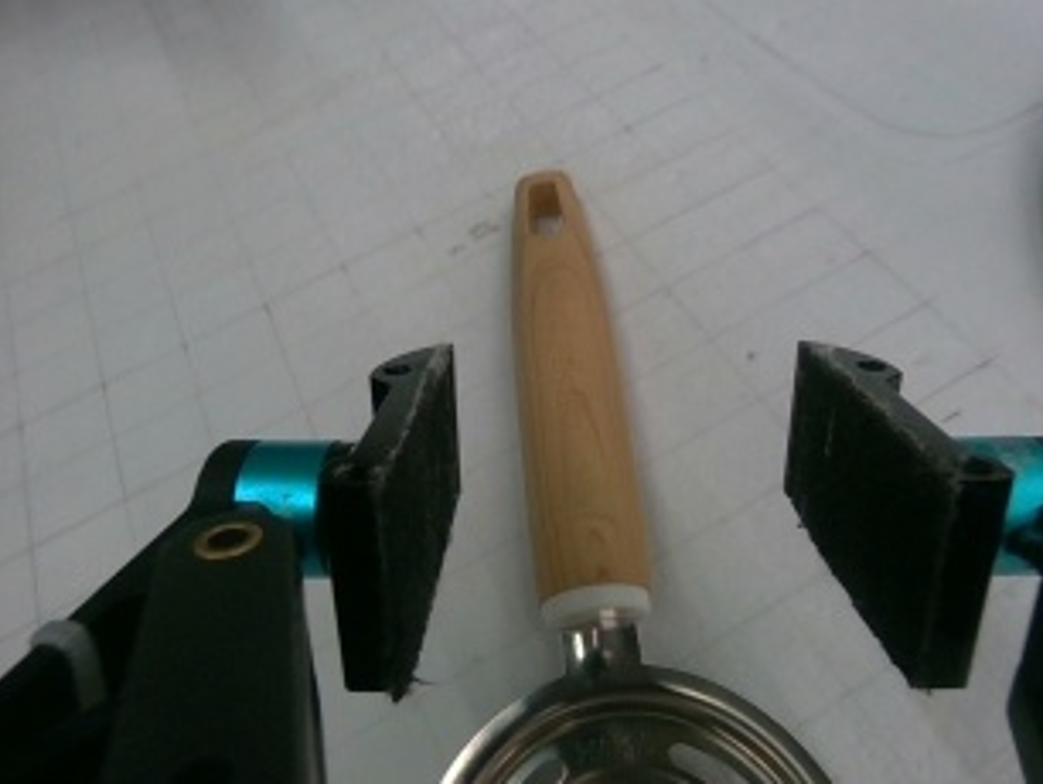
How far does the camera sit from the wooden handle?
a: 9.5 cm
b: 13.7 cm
b
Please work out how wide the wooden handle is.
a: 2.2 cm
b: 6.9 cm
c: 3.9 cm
a
